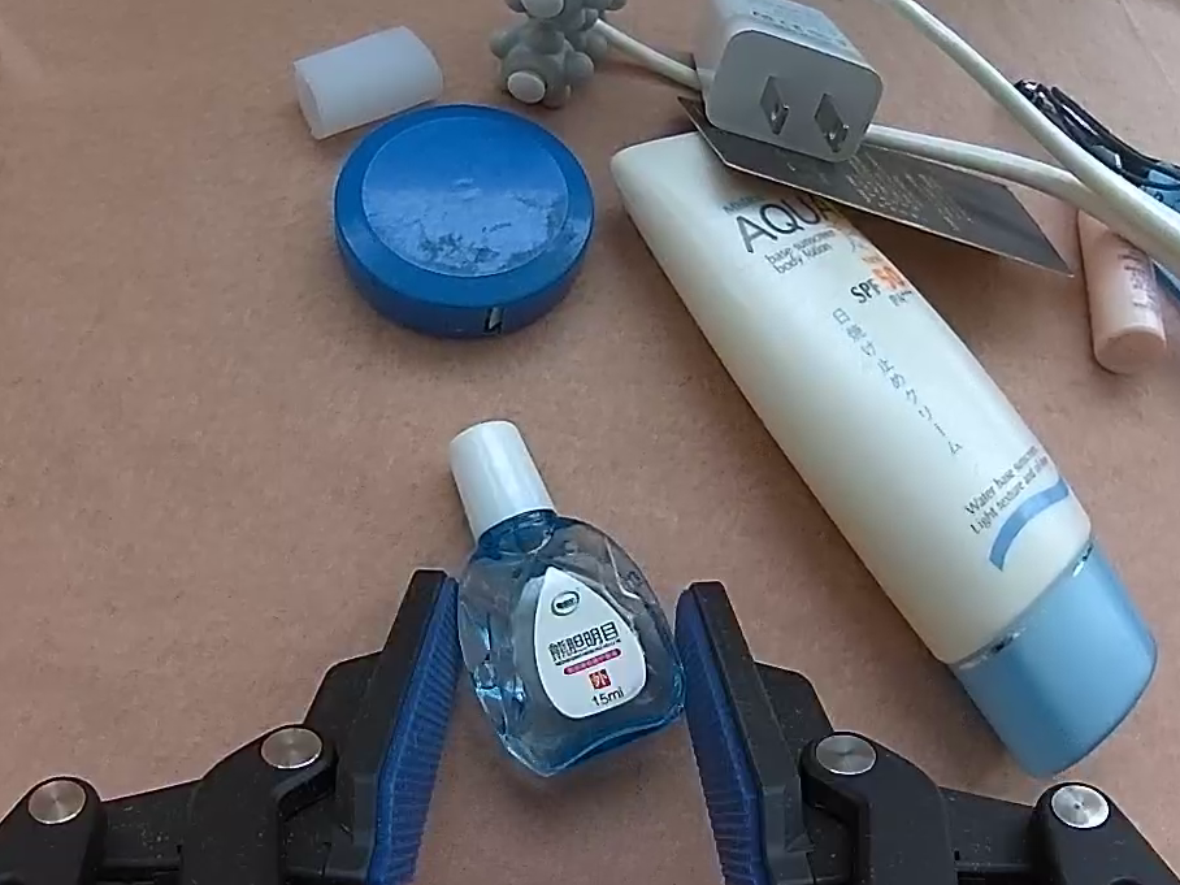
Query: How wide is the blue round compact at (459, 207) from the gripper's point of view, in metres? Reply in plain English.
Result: Probably around 0.048 m.
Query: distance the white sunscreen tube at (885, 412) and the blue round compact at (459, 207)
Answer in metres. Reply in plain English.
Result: Roughly 0.084 m in a straight line.
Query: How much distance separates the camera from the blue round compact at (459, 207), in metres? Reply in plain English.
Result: 0.145 m.
